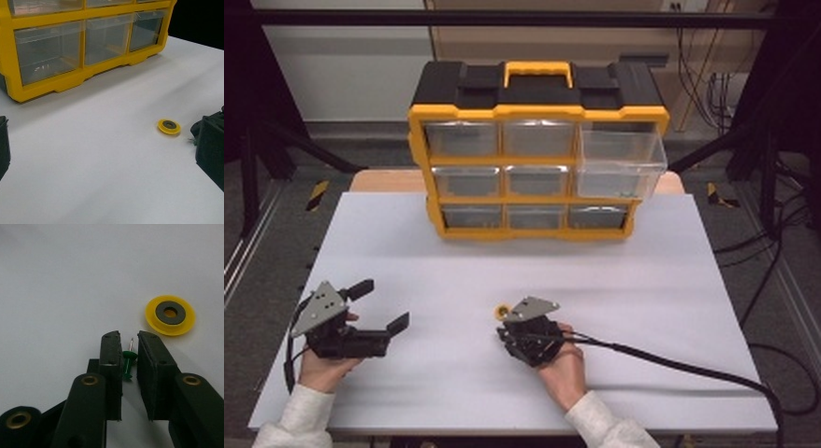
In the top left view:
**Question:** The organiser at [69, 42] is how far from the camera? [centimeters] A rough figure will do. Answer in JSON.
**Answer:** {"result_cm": 31}

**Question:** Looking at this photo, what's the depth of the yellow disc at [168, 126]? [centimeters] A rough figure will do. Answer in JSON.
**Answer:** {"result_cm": 28}

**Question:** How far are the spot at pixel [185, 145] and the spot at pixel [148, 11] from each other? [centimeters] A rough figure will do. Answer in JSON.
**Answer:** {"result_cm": 28}

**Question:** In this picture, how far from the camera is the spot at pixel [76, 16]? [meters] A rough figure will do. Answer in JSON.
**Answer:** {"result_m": 0.29}

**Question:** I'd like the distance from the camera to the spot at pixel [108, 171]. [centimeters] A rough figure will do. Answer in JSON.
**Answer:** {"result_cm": 21}

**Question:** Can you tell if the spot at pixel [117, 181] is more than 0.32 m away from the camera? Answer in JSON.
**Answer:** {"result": false}

